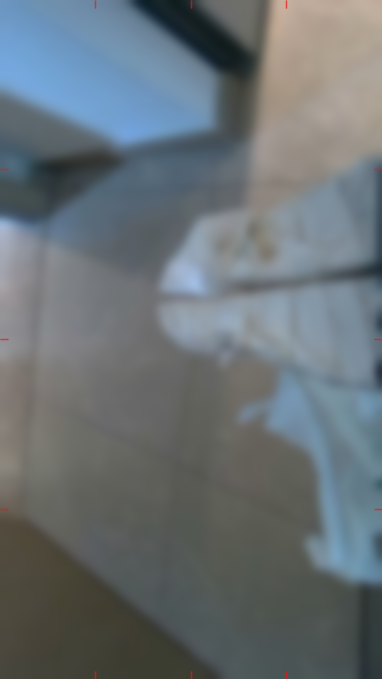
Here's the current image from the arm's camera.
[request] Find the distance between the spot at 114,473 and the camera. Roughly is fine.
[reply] It's 1.15 m away.
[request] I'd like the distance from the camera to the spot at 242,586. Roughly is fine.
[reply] It's about 0.89 m away.
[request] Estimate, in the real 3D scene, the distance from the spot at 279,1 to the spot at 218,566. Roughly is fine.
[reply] roughly 1.16 m
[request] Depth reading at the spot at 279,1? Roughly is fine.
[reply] 0.83 m from the camera.
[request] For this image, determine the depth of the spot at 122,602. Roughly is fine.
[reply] Estimated at 1.12 m.
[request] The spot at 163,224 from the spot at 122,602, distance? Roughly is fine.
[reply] I get 0.97 m.
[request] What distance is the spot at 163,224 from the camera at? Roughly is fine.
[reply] It's 1.03 m away.
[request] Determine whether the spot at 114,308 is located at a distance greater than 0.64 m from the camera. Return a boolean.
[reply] True
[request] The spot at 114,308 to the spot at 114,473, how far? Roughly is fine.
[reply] I'd say 0.44 m.
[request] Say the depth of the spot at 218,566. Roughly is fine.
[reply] Looks like 0.93 m.
